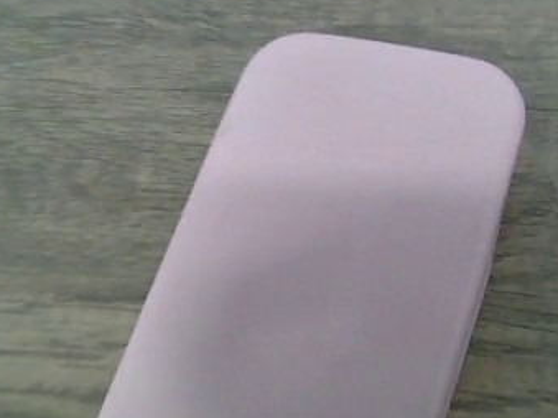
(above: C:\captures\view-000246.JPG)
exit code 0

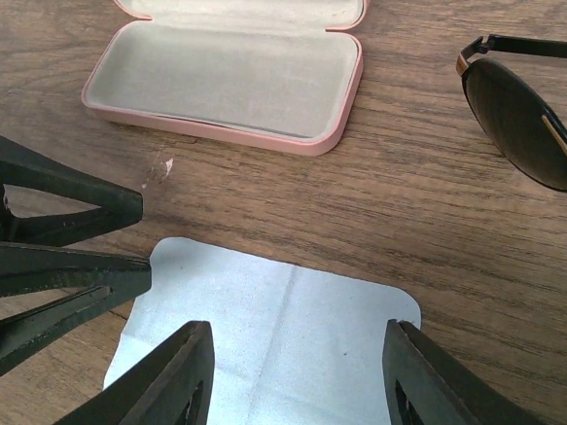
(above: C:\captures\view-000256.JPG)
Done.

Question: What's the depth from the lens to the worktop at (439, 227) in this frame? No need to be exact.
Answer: Around 166 millimeters

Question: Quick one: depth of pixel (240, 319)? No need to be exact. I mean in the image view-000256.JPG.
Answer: Around 176 millimeters

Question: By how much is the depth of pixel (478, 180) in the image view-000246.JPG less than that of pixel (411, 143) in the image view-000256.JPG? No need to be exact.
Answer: 47 millimeters

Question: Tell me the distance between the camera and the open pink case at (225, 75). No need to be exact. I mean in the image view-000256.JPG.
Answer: Around 224 millimeters

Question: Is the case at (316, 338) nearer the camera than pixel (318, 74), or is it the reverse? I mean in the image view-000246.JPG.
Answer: The case at (316, 338)

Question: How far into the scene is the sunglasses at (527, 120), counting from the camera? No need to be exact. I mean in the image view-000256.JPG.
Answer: Around 123 millimeters

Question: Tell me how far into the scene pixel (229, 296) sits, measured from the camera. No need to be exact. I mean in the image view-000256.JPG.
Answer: Around 181 millimeters

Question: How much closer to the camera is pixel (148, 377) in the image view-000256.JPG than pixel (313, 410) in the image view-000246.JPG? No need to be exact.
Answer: 60 millimeters

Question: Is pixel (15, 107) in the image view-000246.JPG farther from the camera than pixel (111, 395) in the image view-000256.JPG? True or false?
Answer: True

